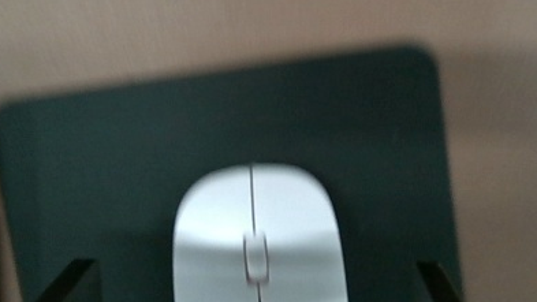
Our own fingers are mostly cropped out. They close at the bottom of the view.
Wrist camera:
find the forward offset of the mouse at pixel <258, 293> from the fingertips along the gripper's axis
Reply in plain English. 0.3 in ahead.
